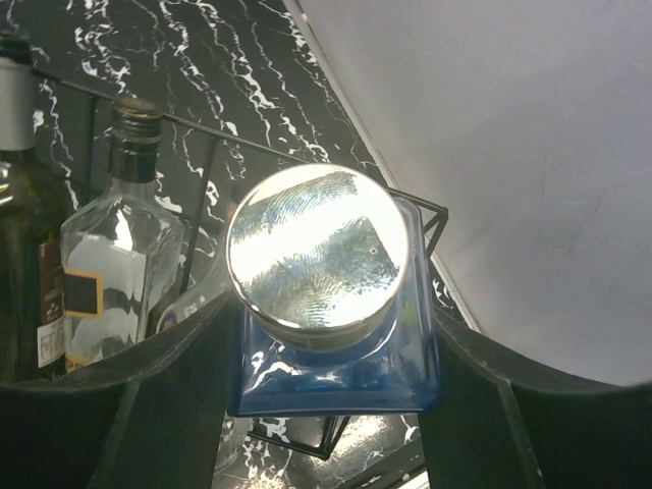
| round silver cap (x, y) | (311,248) |
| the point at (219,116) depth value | 50.4 cm |
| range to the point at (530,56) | 29.2 cm |
